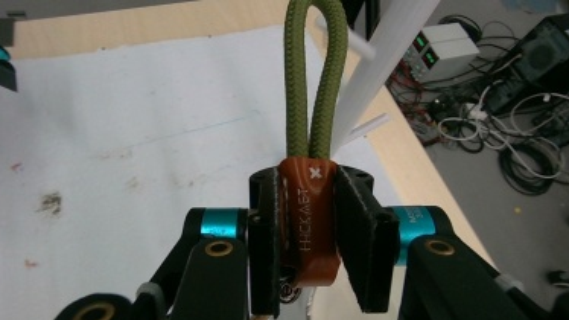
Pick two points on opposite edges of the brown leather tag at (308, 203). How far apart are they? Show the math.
True span: about 3.4 cm
Edge pixels: (307, 157), (311, 285)
Span in the image = sqrt((311 - 307)^2 + (285 - 157)^2) = 128 px
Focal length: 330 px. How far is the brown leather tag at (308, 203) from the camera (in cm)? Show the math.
Distance = focal length * true span / span in the image = 330 * 3.4 / 128 = 8.8 cm
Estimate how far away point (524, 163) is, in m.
1.259
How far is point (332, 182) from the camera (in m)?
0.089
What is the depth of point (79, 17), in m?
0.419
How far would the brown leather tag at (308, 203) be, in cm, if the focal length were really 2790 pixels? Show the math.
Distance = focal length * true span / span in the image = 2790 * 3.4 / 128 = 74.1 cm
